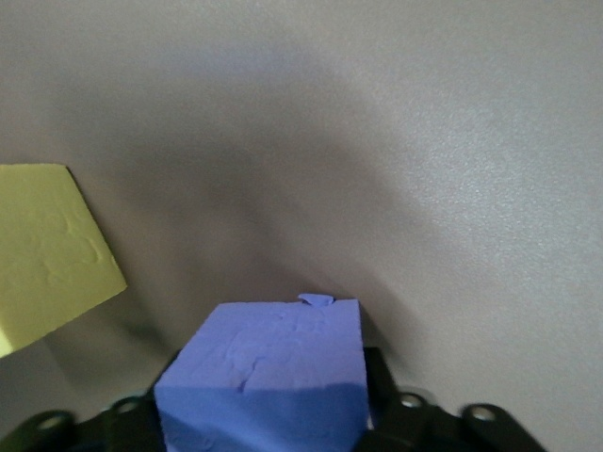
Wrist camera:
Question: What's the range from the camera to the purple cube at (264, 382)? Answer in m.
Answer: Maybe 0.101 metres.

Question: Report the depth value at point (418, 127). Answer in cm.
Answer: Around 13.4 centimetres.

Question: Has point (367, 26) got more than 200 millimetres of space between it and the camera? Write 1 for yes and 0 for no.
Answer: 0

